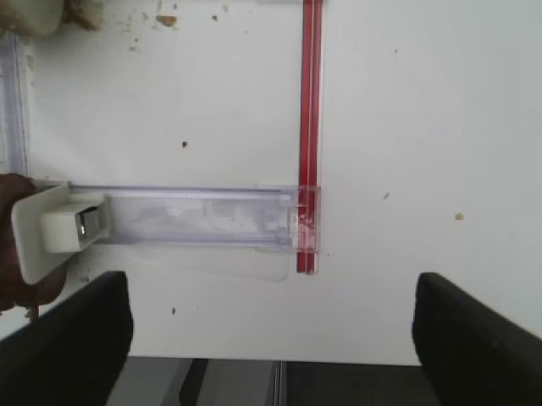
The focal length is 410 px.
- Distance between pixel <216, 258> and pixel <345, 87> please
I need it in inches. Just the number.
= 4.7
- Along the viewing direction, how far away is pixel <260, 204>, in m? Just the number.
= 0.234
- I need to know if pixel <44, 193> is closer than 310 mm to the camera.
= yes
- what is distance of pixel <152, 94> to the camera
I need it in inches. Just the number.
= 8.9
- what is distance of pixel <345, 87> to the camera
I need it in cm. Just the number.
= 22.2
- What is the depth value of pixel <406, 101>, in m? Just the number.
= 0.222
